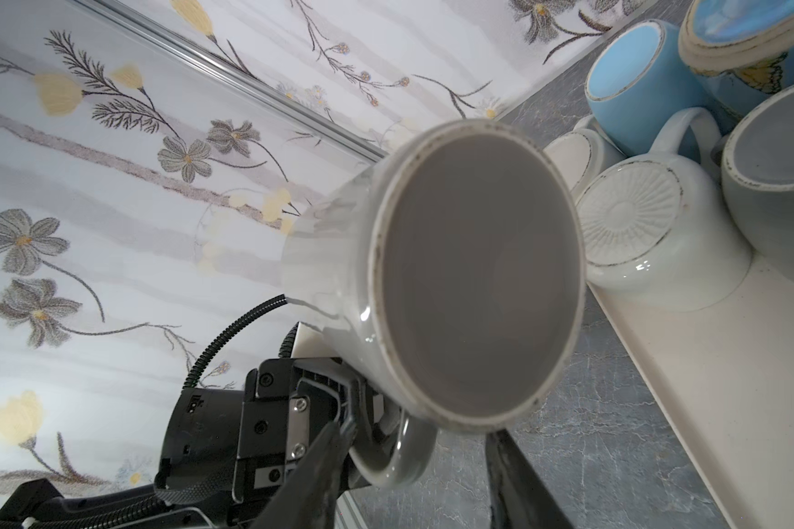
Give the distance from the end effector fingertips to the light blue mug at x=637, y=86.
around 261 mm

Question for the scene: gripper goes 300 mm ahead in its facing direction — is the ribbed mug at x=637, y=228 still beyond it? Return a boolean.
false

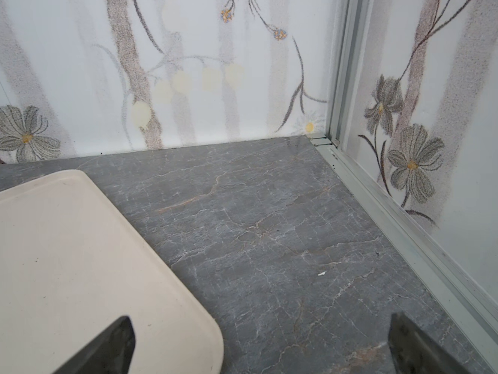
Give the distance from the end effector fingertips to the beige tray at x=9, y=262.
around 324 mm

